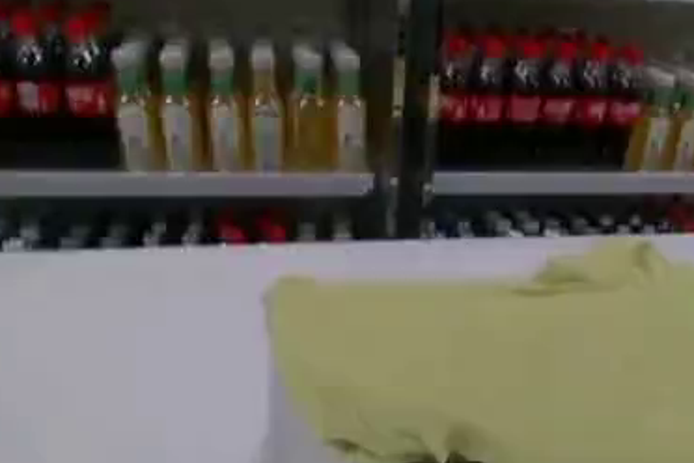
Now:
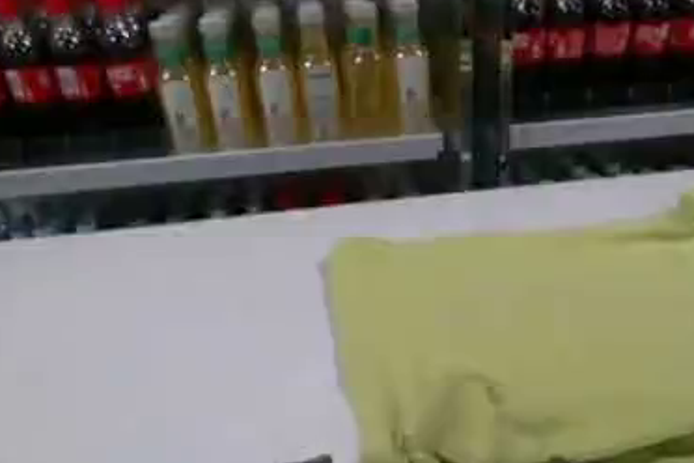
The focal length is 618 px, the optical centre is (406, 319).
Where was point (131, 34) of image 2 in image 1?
[93, 58]
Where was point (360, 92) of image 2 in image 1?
[303, 132]
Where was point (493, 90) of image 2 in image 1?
[420, 141]
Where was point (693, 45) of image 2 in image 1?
[591, 120]
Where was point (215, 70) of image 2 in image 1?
[170, 99]
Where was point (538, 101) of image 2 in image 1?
[459, 154]
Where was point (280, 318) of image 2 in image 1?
[229, 337]
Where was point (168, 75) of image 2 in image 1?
[125, 99]
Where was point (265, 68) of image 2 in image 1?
[217, 102]
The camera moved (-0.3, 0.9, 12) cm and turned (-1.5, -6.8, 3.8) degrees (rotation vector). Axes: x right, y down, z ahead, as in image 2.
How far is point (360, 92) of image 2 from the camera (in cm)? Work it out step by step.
Match in image 1: (303, 132)
Lens distortion: small
Without the rotation = (303, 132) rotated by (1.5, 6.8, -3.8) degrees = (364, 122)
Shift in y = 122 - 92 = 30 px
Pixels from centre = 122 - 319 = -197 px
Depth = (focal length × move down - pixels from centre × move ahead) / shift = (618 × 0.9 - (-197) × 12) / 30 = (556.2 - (-2364)) / 30 = 2920.2 / 30 = 97.3 cm
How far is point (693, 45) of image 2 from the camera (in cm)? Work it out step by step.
Match in image 1: (591, 120)
Lens distortion: small
Without the rotation = (591, 120) rotated by (1.5, 6.8, -3.8) degrees = (661, 78)
Shift in y = 78 - 45 = 33 px
Pixels from centre = 78 - 319 = -241 px
Depth = (focal length × move down - pixels from centre × move ahead) / shift = (618 × 0.9 - (-241) × 12) / 33 = (556.2 - (-2892)) / 33 = 3448.2 / 33 = 104.5 cm
